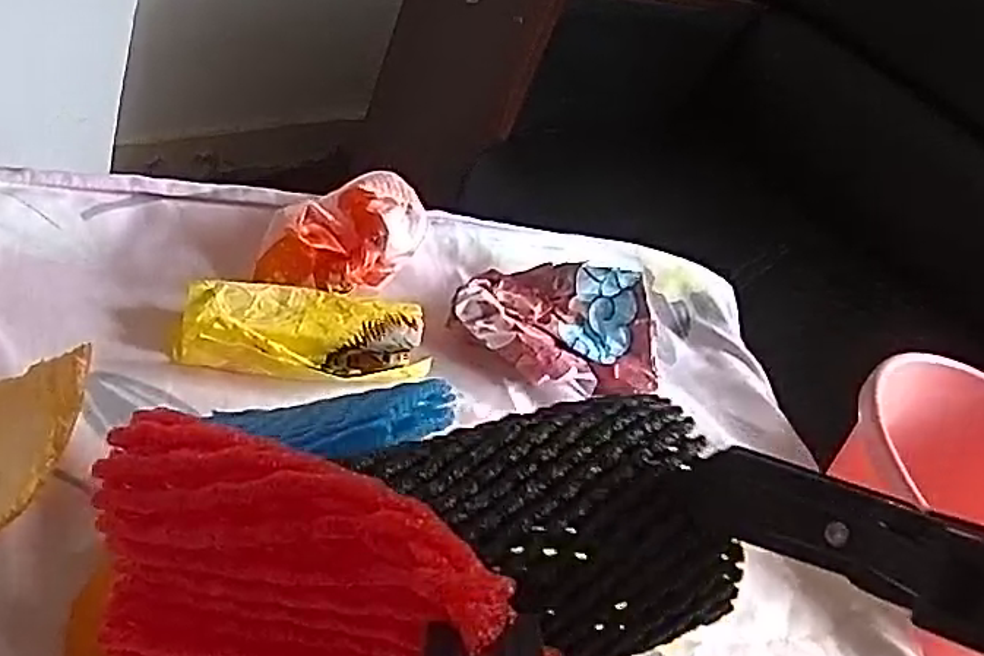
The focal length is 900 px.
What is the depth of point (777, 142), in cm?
110.0
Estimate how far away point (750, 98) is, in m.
1.110
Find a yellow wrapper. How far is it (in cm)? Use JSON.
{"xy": [236, 323], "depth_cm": 30.6}
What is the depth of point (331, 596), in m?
0.143
